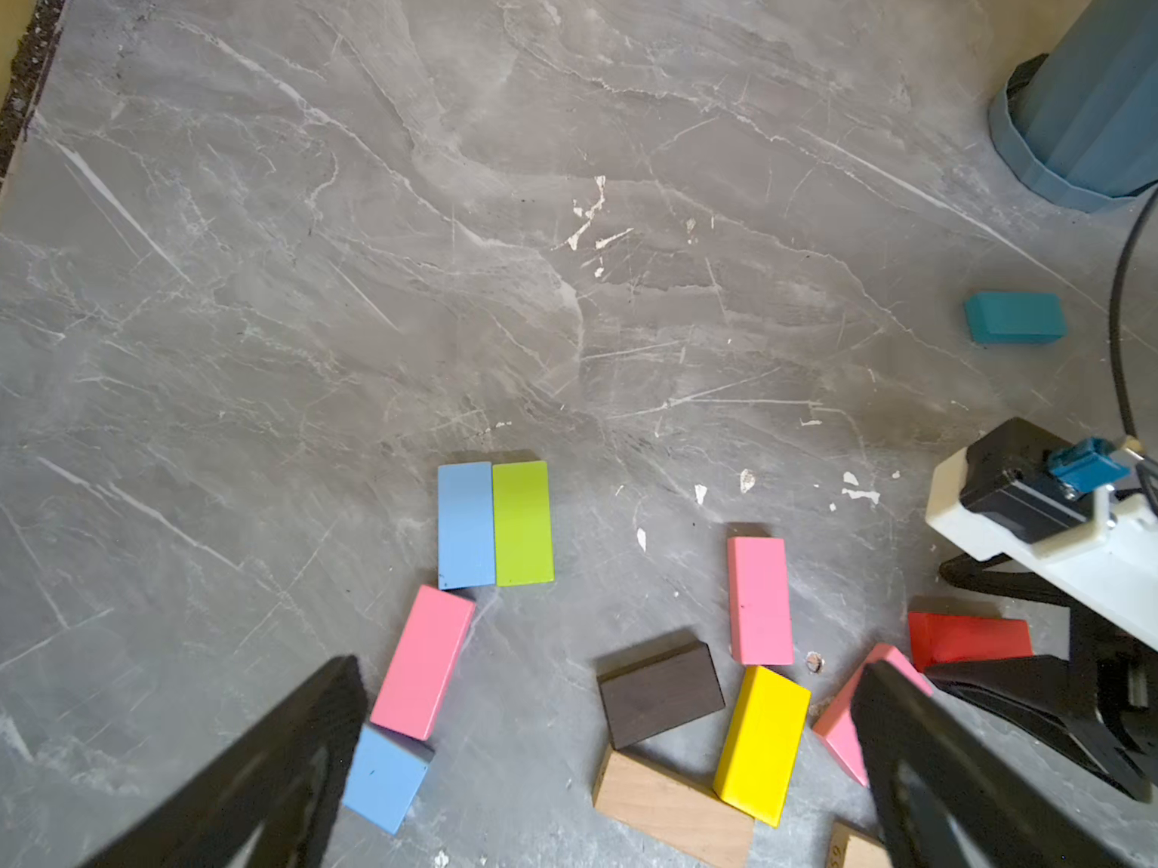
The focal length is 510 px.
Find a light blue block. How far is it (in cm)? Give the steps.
Pixel: (467, 485)
Opposite edges: (438, 526), (494, 524)
Size in pixels = √((494 - 438)² + (526 - 524)²) = 56 px
True size ≈ 2.9 cm
Distance = focal length · true size / size in pixels = 510 · 2.9 / 56 = 26.4 cm
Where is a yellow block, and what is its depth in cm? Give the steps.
Pixel: (769, 721)
Opposite edges: (727, 736), (796, 754)
Size in pixels = √((796 - 727)² + (754 - 736)²) = 71 px
True size ≈ 3.5 cm
Distance = focal length · true size / size in pixels = 510 · 3.5 / 71 = 25.1 cm
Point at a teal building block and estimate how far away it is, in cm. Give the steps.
Pixel: (1005, 315)
Opposite edges: (967, 318), (1064, 317)
Size in pixels = √((1064 - 967)² + (318 - 317)²) = 97 px
True size ≈ 6.5 cm
Distance = focal length · true size / size in pixels = 510 · 6.5 / 97 = 34.2 cm
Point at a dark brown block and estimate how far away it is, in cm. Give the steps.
Pixel: (658, 693)
Opposite edges: (606, 714), (715, 673)
Size in pixels = √((715 - 606)² + (714 - 673)²) = 116 px
True size ≈ 5.9 cm
Distance = focal length · true size / size in pixels = 510 · 5.9 / 116 = 25.9 cm
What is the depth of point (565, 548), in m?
0.284
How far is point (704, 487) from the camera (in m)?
0.303
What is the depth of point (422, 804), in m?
0.243
